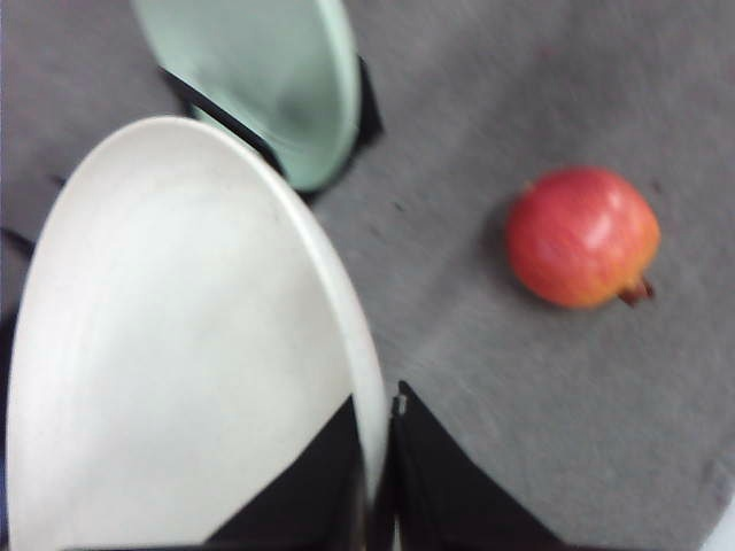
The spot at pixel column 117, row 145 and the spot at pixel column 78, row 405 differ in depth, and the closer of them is the spot at pixel column 117, row 145.
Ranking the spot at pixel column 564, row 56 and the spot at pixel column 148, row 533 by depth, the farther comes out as the spot at pixel column 564, row 56.
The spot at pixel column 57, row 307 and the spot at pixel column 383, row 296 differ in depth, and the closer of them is the spot at pixel column 57, row 307.
